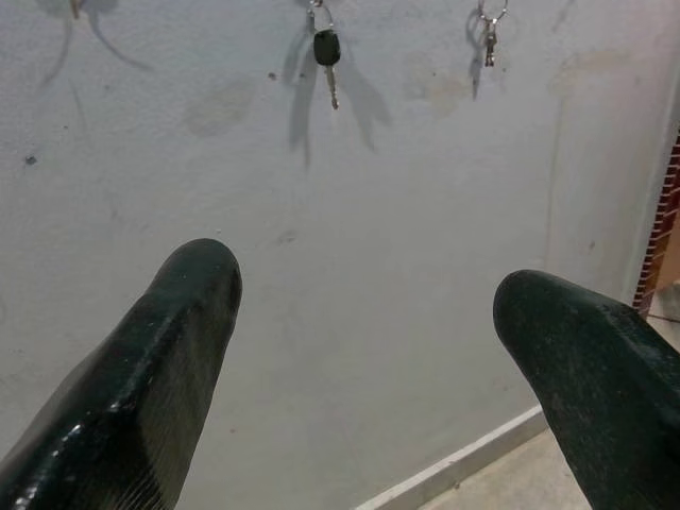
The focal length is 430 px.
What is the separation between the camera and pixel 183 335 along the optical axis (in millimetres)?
70

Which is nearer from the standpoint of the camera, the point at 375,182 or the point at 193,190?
the point at 193,190

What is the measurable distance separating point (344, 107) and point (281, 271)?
0.211m

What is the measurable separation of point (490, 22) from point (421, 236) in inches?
11.36

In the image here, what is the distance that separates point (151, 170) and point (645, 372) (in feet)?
1.482

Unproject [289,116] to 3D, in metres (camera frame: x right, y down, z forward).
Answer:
(-0.057, -0.152, 0.475)

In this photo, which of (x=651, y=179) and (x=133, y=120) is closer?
(x=133, y=120)

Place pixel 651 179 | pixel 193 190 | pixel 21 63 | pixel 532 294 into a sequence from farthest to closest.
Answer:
1. pixel 651 179
2. pixel 193 190
3. pixel 21 63
4. pixel 532 294

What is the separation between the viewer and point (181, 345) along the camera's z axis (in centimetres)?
6.9

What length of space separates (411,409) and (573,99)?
23.09 inches

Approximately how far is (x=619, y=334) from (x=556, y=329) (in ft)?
0.047

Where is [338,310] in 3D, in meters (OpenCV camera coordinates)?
(-0.004, 0.079, 0.613)

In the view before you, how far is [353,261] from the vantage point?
59.1 cm

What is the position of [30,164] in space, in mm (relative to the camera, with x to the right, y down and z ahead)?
(-279, -82, 389)

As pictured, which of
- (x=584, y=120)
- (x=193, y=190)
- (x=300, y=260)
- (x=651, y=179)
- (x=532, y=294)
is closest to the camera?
(x=532, y=294)

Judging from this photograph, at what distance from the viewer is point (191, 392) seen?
7.4 centimetres

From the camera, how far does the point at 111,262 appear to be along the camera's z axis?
45.2 cm

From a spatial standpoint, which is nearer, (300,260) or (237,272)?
(237,272)

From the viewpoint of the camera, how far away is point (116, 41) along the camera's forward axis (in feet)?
1.249

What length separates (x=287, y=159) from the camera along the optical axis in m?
0.493

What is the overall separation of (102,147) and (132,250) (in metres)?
0.108

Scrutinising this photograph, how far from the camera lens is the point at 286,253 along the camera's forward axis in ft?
1.769

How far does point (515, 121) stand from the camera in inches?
24.79
